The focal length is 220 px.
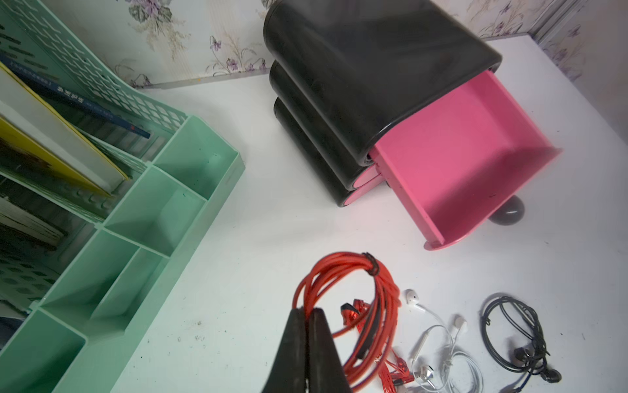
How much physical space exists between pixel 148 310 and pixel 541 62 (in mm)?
873

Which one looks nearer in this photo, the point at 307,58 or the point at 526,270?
the point at 307,58

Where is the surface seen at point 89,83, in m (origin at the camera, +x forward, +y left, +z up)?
(0.345, 0.348, 0.162)

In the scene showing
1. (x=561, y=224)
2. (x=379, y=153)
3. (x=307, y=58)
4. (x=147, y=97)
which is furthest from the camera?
(x=561, y=224)

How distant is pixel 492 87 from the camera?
9.61 inches

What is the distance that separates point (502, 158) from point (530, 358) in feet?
0.78

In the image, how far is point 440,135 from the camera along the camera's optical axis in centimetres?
24.7

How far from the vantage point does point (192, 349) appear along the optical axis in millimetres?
274

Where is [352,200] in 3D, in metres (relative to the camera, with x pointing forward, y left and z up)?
(0.335, -0.064, -0.009)

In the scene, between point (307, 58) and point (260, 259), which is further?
point (260, 259)

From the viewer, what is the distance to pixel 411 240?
33.7 cm

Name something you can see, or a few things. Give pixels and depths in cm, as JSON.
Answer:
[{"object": "table", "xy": [271, 221], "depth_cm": 33.8}]

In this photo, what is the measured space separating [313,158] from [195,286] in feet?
0.78

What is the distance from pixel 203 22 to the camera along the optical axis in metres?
0.39

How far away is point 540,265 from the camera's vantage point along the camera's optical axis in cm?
33.2

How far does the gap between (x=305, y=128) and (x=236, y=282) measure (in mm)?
219

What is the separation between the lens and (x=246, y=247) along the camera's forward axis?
322mm

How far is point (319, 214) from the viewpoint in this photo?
1.136ft
